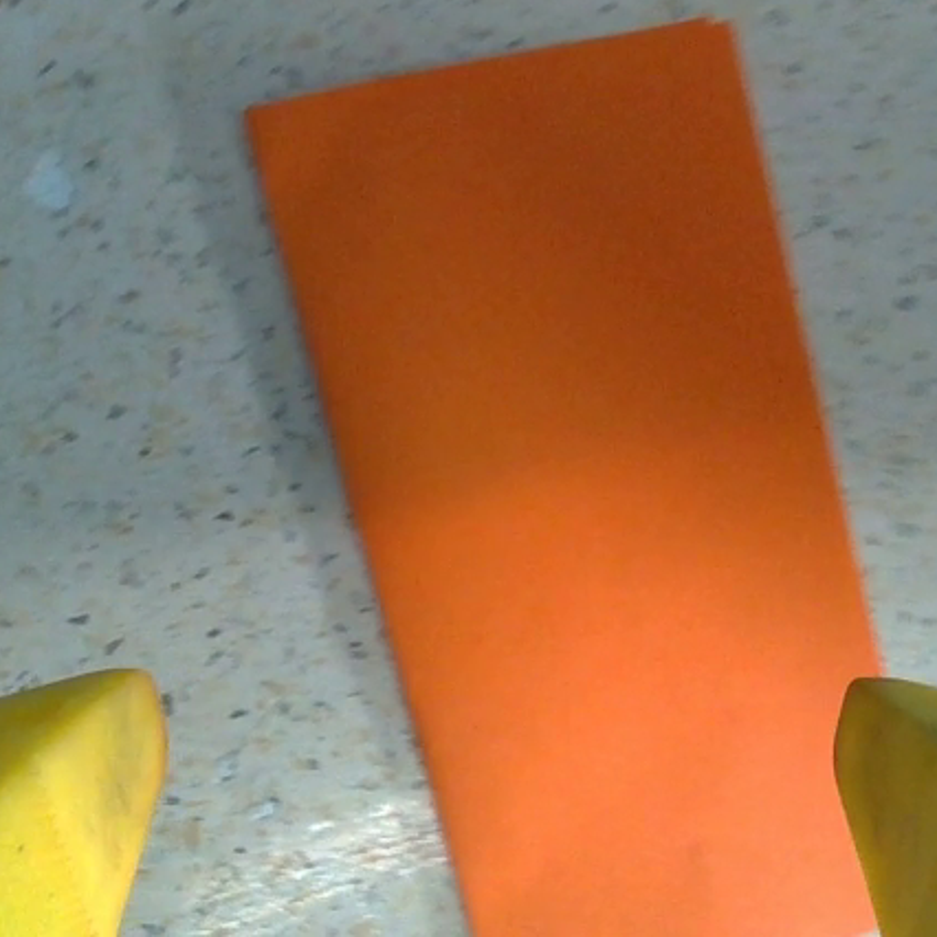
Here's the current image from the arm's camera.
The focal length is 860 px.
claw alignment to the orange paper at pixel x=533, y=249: 0.6 cm right, 2.5 cm up.
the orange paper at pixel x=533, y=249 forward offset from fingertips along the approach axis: 9.5 cm.
